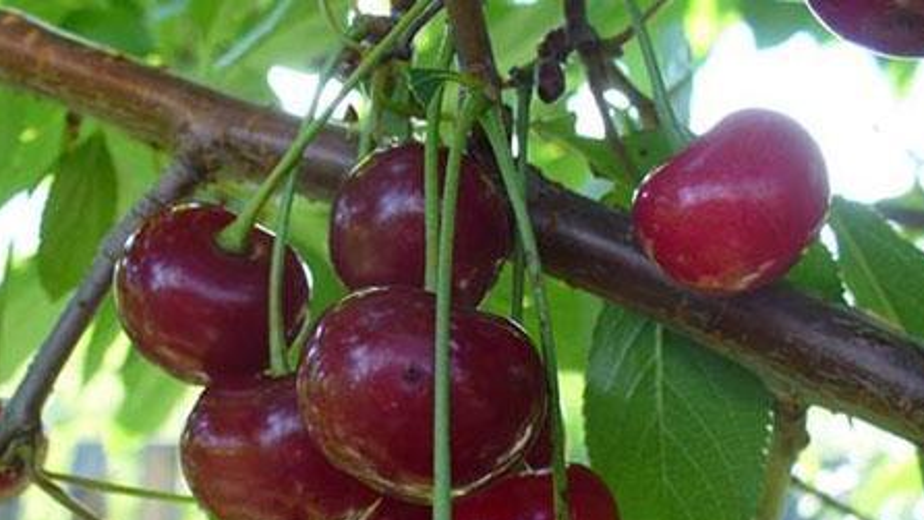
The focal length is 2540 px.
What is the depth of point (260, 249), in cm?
24.0
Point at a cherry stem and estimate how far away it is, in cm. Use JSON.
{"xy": [547, 353], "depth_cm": 21.6}
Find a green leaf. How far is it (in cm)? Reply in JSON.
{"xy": [676, 456], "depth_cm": 26.4}
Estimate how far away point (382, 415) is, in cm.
20.7
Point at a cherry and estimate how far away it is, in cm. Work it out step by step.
Location: (398, 392)
Edges: (299, 371), (541, 413)
Span in the image = sqrt((541 - 299)^2 + (413 - 371)^2) = 246 px
Actual span ≈ 2.0 cm
Distance from the camera = focal length * actual span / span in the image = 2540 * 2.0 / 246 = 20.7 cm
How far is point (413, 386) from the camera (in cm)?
20.7
